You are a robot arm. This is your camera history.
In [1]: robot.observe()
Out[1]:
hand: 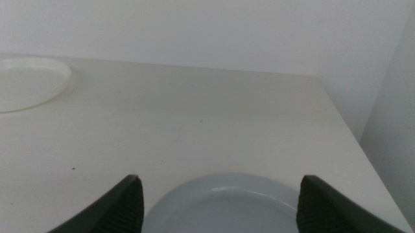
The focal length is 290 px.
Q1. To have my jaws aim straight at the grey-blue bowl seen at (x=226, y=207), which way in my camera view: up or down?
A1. Down

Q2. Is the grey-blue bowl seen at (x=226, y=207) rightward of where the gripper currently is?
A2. Yes

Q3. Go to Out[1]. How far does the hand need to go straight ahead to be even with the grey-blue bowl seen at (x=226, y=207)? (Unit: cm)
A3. 15.0 cm

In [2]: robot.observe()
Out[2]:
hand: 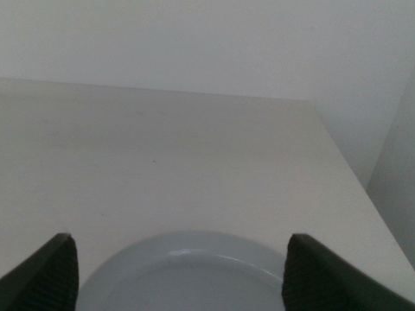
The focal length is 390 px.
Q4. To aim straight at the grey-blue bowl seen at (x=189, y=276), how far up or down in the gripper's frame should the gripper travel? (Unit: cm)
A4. Down: 11.7 cm

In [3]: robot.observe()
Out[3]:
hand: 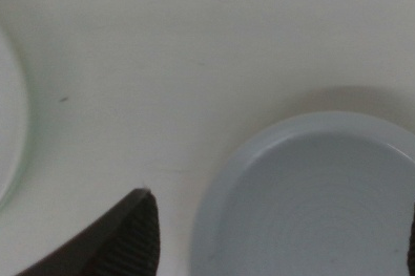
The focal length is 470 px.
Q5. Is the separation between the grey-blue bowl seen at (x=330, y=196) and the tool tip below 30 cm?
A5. Yes

